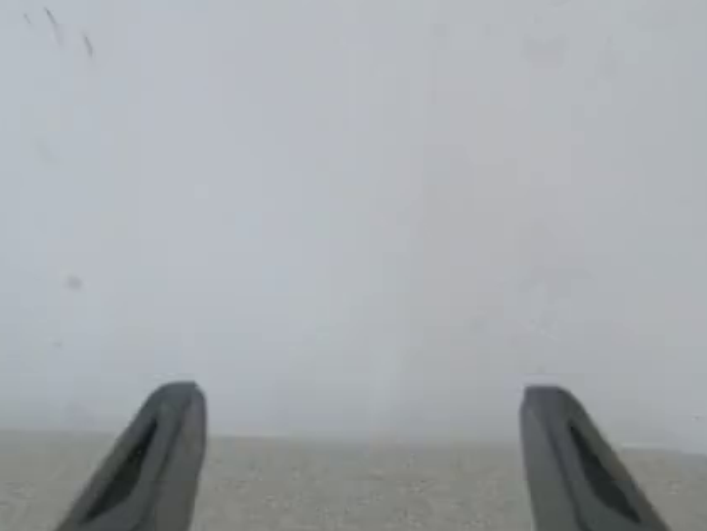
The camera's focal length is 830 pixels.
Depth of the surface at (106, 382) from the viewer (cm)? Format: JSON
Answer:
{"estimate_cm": 58.2}
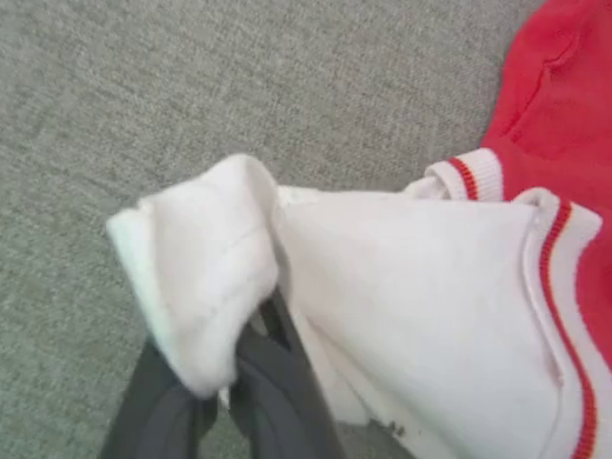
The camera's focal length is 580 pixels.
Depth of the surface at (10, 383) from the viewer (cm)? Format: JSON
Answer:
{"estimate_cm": 10.6}
